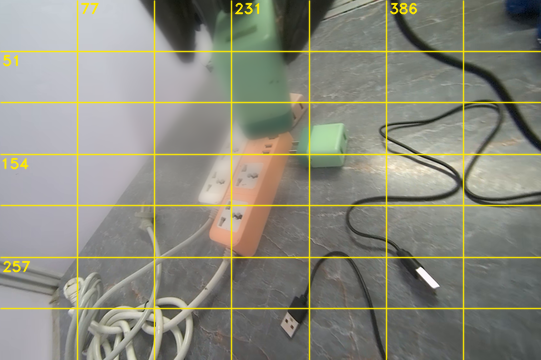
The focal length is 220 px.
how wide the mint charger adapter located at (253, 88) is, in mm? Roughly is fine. 25 millimeters
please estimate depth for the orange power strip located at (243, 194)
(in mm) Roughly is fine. 248 millimeters
